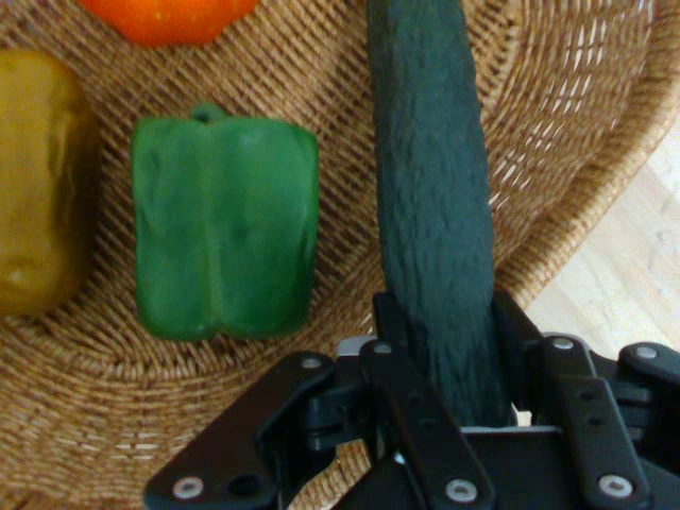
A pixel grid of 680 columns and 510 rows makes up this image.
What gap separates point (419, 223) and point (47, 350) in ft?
0.55

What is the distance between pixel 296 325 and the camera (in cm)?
22.7

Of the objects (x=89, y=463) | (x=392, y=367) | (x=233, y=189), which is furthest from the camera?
(x=89, y=463)

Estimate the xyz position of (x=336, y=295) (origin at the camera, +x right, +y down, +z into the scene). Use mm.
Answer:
(-2, 18, 277)

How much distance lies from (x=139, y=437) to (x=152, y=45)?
15.3 cm

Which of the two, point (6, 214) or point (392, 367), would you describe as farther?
point (6, 214)

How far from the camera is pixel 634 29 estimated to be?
25.6 centimetres

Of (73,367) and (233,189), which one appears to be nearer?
(233,189)

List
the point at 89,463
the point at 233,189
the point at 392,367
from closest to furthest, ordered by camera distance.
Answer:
the point at 392,367 → the point at 233,189 → the point at 89,463

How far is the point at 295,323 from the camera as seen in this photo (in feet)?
0.74

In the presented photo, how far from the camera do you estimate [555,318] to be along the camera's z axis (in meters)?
0.30

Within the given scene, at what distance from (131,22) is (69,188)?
64 millimetres

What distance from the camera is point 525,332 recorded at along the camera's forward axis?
0.533 ft

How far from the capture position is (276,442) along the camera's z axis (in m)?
0.13

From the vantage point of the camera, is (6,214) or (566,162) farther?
(566,162)

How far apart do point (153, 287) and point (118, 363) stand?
2.67 inches

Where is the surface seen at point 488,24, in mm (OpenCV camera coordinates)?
(67, -104, 294)

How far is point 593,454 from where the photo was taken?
10.2cm

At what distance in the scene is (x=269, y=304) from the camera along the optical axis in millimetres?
217

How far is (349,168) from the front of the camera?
0.28 metres

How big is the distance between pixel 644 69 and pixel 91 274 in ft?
0.76

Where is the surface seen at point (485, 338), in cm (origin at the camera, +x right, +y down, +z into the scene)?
(4.0, 2.3, 17.8)

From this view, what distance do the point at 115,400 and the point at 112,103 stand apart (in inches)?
4.82
